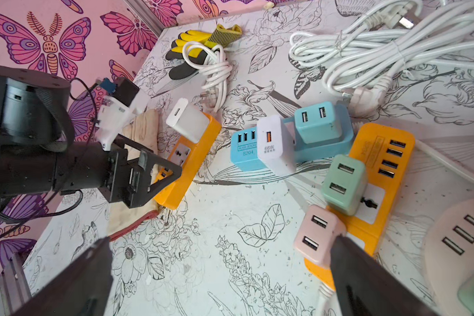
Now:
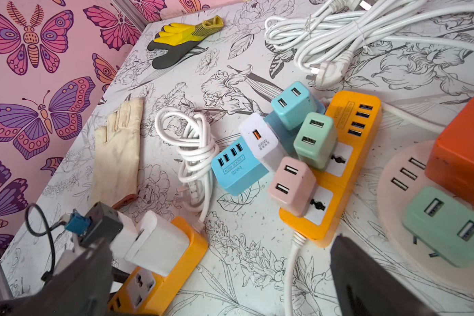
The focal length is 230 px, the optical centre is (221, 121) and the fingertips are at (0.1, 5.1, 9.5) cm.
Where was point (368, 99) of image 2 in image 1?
[400, 135]
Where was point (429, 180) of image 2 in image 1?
out of view
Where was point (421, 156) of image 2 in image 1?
out of view
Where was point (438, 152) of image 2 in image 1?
out of view
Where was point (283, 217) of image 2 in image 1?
[311, 269]
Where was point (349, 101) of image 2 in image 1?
[378, 136]
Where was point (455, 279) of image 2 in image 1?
out of view
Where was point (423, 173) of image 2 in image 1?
out of view
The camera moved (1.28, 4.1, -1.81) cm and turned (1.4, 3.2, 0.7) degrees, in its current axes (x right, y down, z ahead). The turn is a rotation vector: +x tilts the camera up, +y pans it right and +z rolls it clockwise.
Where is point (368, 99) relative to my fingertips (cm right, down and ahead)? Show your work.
Match in image 1: (400, 135)
Lens distortion: small
Corrected for the turn = (400, 135) rotated by (-1.4, -3.2, -0.7) degrees = (381, 138)
Disparity in y = 138 - 99 = 39 px
Pixels from centre = 138 - 121 = 17 px
Depth = (focal length · move down - pixels from centre · move ahead) / disparity = (230 · 4.1 - 17 · (-1.81)) / 39 = (943 - (-30.77)) / 39 = 973.77 / 39 = 25.0 cm
Right of the camera ≈ 16.1 cm
Down from the camera ≈ -2.2 cm
Offset = (right, down, depth) - fingertips = (16.1, -2.2, 25.0) - (0.1, 5.1, 9.5) = (16.0, -7.3, 15.5) cm
Between the fingers? no
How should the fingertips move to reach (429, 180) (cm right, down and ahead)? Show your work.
Match in image 1: out of view, so can't triangulate
Depth ≈ 19.6 cm
Right of the camera ≈ 17.8 cm
Down from the camera ≈ 4.7 cm
Offset = (right, down, depth) - fingertips = (17.8, 4.7, 19.6) - (0.1, 5.1, 9.5) = (17.7, -0.4, 10.1) cm
Between the fingers? no
